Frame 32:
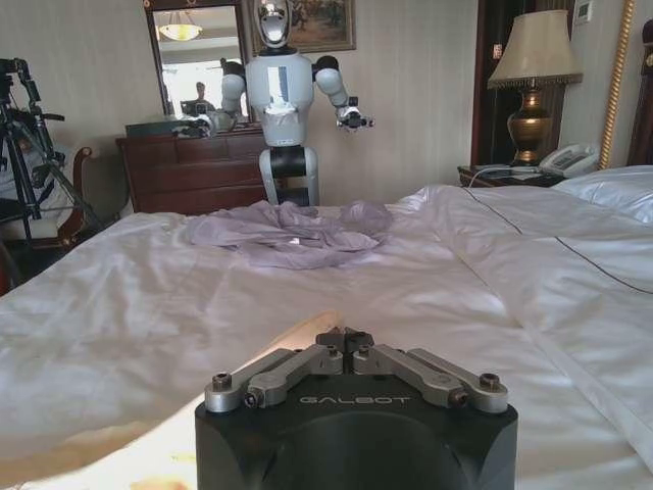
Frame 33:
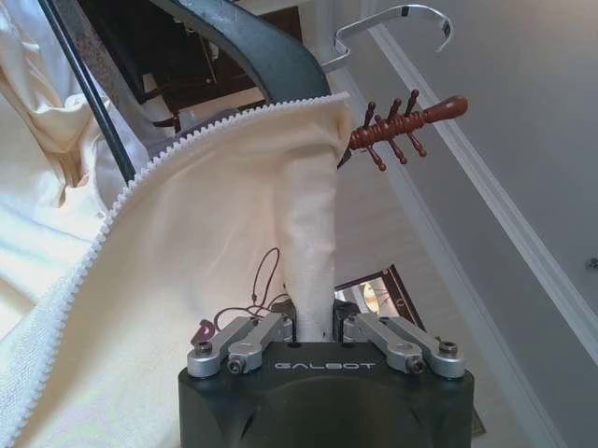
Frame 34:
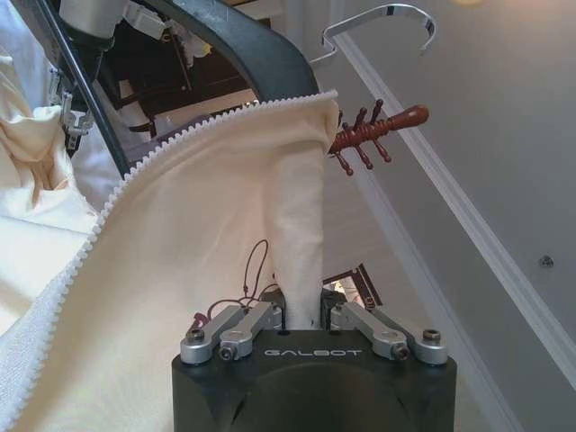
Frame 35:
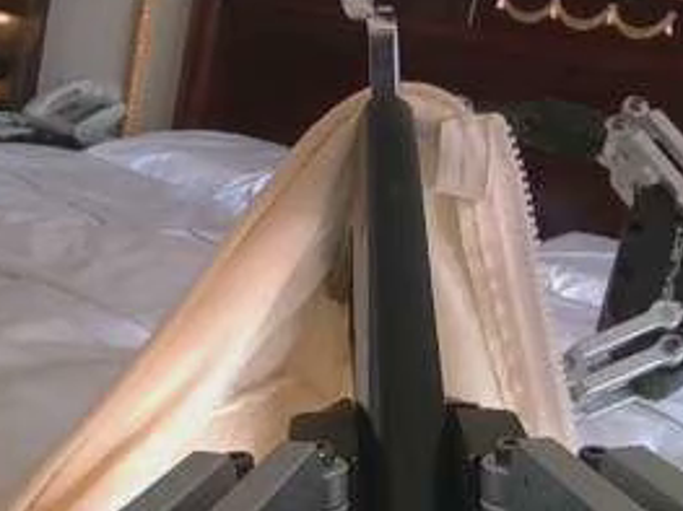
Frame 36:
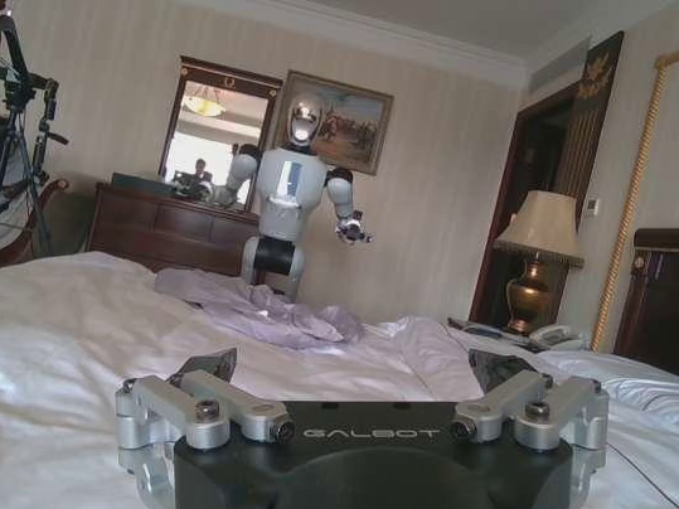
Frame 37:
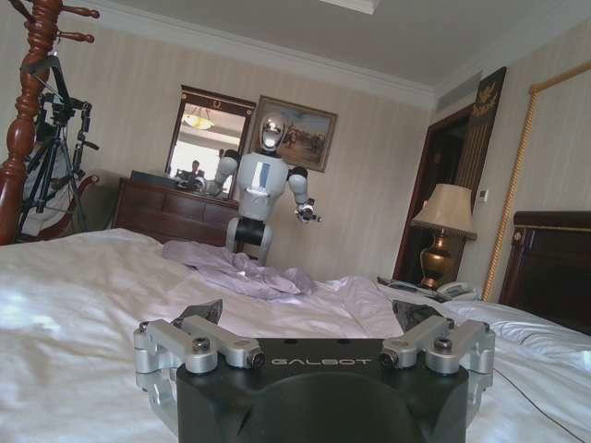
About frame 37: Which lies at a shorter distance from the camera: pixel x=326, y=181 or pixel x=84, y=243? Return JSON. {"estimate": "pixel x=84, y=243"}
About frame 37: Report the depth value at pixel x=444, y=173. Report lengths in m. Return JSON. {"estimate_m": 3.62}
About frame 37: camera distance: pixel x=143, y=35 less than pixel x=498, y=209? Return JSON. {"estimate": false}
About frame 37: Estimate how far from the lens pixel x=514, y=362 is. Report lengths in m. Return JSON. {"estimate_m": 0.76}
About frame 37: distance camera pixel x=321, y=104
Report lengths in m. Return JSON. {"estimate_m": 3.68}
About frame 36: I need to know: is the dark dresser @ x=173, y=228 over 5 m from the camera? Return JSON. {"estimate": false}
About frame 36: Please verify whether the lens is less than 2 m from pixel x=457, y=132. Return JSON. {"estimate": false}
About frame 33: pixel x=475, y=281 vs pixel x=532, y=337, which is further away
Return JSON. {"estimate": "pixel x=475, y=281"}
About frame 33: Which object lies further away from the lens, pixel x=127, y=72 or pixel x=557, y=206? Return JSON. {"estimate": "pixel x=127, y=72"}
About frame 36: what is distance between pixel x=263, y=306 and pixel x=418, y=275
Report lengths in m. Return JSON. {"estimate_m": 2.52}
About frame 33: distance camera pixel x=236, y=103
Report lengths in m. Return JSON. {"estimate_m": 5.34}
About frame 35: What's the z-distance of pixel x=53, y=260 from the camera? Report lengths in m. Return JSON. {"estimate_m": 1.17}
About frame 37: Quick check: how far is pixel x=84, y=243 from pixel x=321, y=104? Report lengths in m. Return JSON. {"estimate_m": 2.91}
